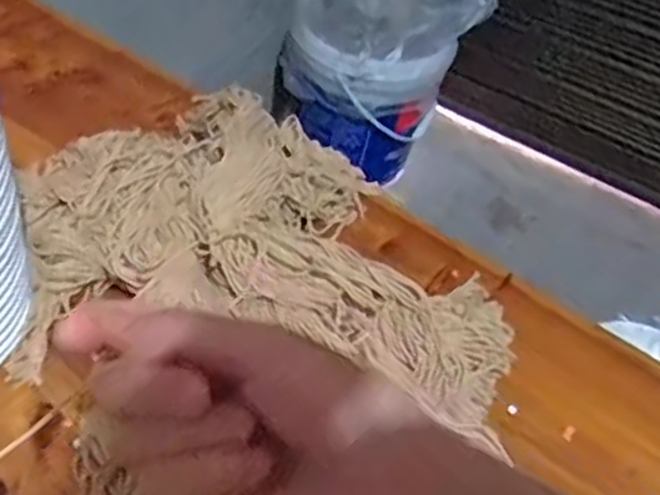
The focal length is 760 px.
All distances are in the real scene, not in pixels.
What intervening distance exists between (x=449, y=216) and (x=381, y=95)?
15.00 inches

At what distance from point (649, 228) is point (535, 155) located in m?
0.305

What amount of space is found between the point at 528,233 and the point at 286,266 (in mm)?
1232

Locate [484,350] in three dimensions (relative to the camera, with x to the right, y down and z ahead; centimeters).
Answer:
(9.2, 6.2, 46.8)

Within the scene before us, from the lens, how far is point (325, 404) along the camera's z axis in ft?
0.794

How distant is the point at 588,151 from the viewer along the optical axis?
1754 millimetres

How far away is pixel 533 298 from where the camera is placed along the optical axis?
535 millimetres

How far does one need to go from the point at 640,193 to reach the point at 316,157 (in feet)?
4.570

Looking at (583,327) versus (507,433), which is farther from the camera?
(583,327)

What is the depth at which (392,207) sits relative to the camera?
58.9 cm

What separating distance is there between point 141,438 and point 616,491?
30.1 centimetres

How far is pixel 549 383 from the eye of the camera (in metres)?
0.484

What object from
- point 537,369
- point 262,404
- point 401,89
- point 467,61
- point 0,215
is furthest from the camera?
point 467,61

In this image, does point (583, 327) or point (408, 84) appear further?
point (408, 84)

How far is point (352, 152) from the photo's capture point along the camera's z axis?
1.570 meters

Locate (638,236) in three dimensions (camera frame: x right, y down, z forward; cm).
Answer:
(62.7, -2.5, 160.4)

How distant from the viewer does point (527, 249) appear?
5.328ft

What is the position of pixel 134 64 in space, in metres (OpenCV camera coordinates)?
(-0.187, -0.175, 0.706)

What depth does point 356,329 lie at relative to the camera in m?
0.446

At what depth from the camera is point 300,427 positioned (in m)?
0.243

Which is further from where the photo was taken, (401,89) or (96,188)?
(401,89)

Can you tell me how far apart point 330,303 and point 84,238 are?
0.565ft

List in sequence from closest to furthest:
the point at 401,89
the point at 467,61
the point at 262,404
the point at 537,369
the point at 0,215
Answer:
the point at 262,404 < the point at 0,215 < the point at 537,369 < the point at 401,89 < the point at 467,61
